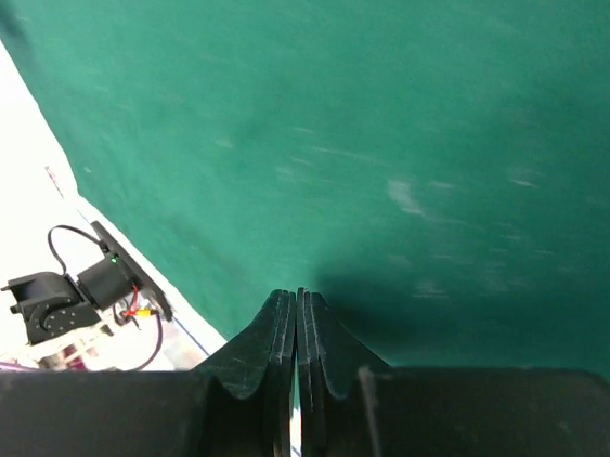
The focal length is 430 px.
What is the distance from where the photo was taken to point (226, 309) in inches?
11.48

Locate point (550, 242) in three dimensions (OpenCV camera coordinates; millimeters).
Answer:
(48, 3, 83)

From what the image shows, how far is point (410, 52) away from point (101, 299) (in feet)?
1.837

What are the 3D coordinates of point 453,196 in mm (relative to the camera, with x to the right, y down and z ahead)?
(33, -7, 96)

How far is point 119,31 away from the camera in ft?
0.616

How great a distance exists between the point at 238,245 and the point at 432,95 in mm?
143

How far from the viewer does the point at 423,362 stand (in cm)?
13.9

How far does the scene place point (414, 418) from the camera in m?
0.030

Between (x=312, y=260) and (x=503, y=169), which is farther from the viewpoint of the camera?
(x=312, y=260)

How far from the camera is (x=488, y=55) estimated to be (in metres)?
0.074

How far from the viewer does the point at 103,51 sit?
215mm

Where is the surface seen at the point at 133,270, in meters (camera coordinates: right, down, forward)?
(-0.226, 0.055, 0.557)

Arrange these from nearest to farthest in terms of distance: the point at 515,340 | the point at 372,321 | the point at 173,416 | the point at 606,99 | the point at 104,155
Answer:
the point at 173,416 → the point at 606,99 → the point at 515,340 → the point at 372,321 → the point at 104,155

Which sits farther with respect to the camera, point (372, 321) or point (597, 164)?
point (372, 321)

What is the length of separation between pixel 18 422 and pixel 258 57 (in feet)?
0.376

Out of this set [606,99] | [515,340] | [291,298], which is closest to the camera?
[606,99]

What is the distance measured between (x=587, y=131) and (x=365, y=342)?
11.2 centimetres

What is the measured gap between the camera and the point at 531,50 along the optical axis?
6.8cm

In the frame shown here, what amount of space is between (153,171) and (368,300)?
168 millimetres

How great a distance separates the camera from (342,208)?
0.424ft

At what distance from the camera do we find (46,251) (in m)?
0.823

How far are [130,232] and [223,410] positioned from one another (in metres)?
0.398

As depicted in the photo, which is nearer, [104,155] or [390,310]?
[390,310]
